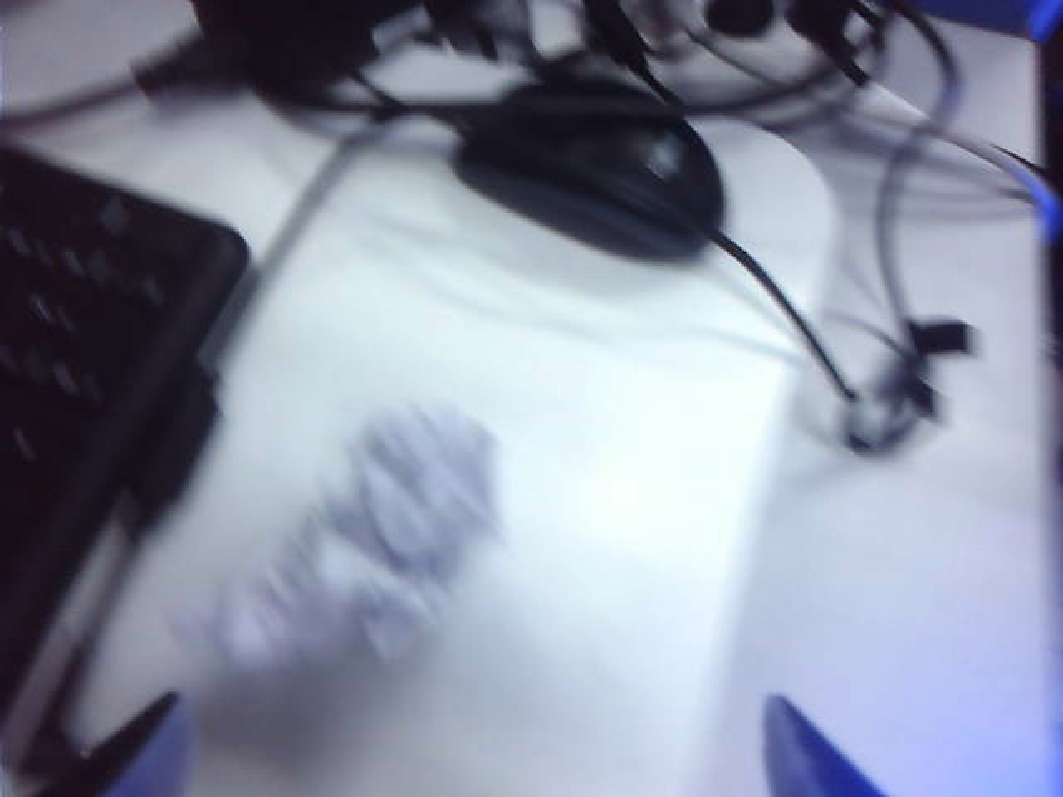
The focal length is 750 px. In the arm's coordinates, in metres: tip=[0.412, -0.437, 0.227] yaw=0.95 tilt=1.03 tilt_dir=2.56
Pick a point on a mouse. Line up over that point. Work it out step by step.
Mouse: pixel (598, 166)
Spot straight below the gripper: (533, 777)
Error right in the image ≈ 0.020 m
Error up in the image ≈ 0.190 m
Image right, in the arm's axes = (cos(yaw), sin(yaw)) = (cos(0.95), sin(0.95)) = (0.582, 0.813)
Image up, in the arm's axes = (-sin(yaw), cos(yaw)) = (-0.813, 0.582)
Move = error right × image right + error up × image up = 0.020 × (0.582, 0.813) + 0.190 × (-0.813, 0.582) = (-0.143, 0.127) m
Goal = tip + move = (0.412, -0.437) + (-0.143, 0.127) = (0.269, -0.310) m
Distance to move = √((-0.143)² + 0.127²) = 0.191 m
Already lined up (within 0.02 m)? 0.191 ≥ 0.02, so no
